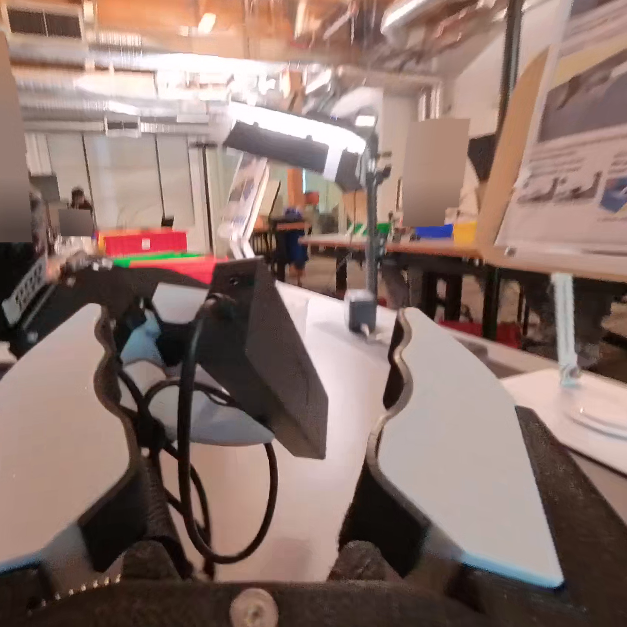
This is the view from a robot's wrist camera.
- Please estimate how far the surface at (528, 318) lies from the hub near (268, 349). [meters] Tell me briefly.
- Estimated: 3.54 m.
- Can you see whether the surface at (304, 227) or the hub near (268, 349) is farther from the camera? Tell me briefly.
- The surface at (304, 227), I'd say.
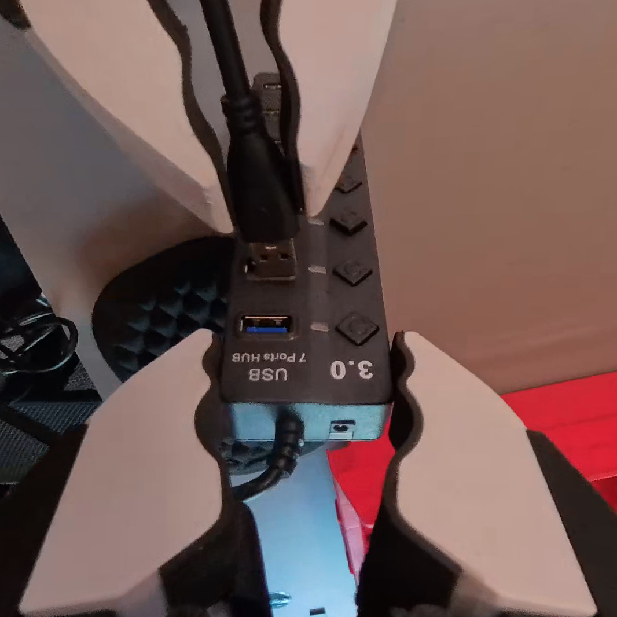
- Please estimate how far the surface at (384, 128) lies from the surface at (520, 489). [meters] Tell me briefly.
- Estimated: 0.23 m.
- Can you see whether the surface at (192, 592) or the surface at (443, 441) is farther from the camera? Tell me briefly.
- The surface at (443, 441), I'd say.
